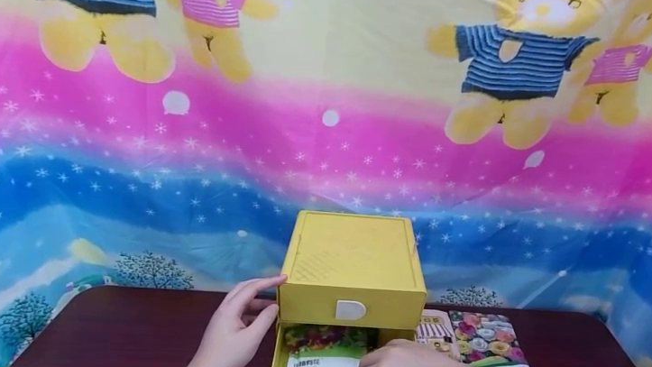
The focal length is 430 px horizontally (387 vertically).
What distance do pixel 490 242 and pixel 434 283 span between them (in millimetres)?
140

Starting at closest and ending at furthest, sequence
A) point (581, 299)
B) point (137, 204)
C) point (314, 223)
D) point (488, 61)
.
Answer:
1. point (488, 61)
2. point (314, 223)
3. point (137, 204)
4. point (581, 299)

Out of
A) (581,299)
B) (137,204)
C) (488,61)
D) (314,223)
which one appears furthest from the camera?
(581,299)

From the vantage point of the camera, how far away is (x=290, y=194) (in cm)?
67.9

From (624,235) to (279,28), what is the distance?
2.397 feet

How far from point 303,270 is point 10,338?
18.77 inches

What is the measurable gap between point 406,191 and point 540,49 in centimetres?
30.9

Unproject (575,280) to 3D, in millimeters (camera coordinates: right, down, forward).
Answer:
(497, 215, 792)

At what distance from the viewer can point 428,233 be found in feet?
2.472

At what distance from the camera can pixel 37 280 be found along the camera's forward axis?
28.78 inches

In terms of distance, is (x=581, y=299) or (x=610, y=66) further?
(x=581, y=299)

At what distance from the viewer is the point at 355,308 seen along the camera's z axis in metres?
0.524

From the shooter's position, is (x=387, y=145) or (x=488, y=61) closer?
(x=488, y=61)

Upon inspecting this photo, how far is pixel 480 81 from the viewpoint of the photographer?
60.7cm

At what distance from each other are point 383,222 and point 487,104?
0.833 feet

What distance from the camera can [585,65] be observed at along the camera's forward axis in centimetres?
59.8

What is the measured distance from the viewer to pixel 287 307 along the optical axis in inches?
21.33

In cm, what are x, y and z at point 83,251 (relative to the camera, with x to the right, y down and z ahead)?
(-43.2, 13.7, 80.5)

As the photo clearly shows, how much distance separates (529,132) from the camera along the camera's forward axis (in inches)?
26.12

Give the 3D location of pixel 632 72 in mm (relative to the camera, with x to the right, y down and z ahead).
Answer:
(477, -193, 639)

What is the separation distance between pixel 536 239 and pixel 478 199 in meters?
0.150

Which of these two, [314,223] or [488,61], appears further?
[314,223]

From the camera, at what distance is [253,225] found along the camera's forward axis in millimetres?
782
